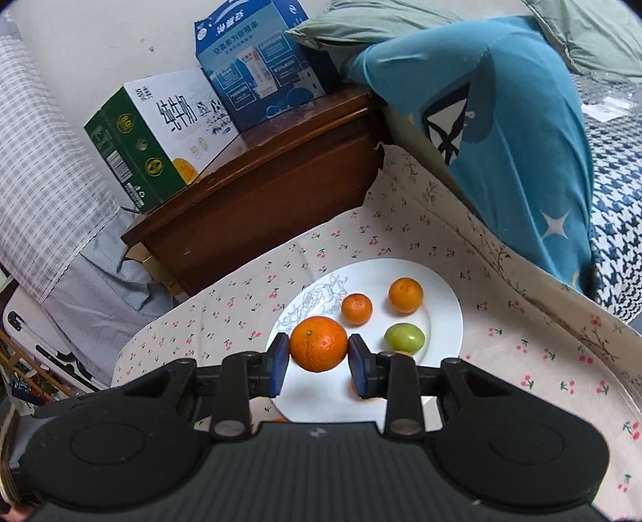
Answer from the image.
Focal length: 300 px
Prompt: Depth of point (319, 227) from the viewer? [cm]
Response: 46.1 centimeters or so.

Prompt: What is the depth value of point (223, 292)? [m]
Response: Looks like 0.457 meters.

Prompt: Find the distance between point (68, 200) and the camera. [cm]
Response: 52.2 centimeters or so.

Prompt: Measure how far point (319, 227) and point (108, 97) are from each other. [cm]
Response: 76.7 centimeters or so.

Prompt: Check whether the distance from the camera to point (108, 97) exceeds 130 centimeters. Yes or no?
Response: no

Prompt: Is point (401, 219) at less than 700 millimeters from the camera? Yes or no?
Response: yes

